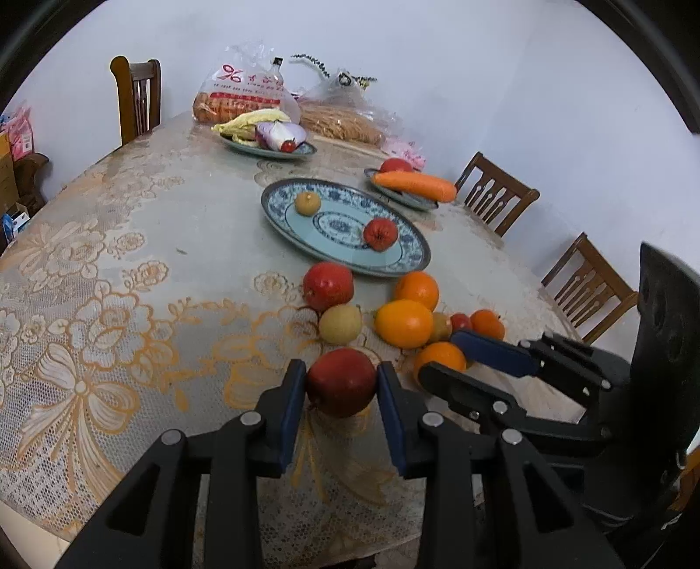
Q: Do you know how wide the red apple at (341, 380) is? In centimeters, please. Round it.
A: ~3 centimeters.
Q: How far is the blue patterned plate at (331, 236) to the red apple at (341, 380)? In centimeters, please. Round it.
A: ~17 centimeters.
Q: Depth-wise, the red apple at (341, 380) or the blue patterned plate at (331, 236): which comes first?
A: The red apple.
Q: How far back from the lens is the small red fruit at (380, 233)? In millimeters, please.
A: ~234 millimeters.
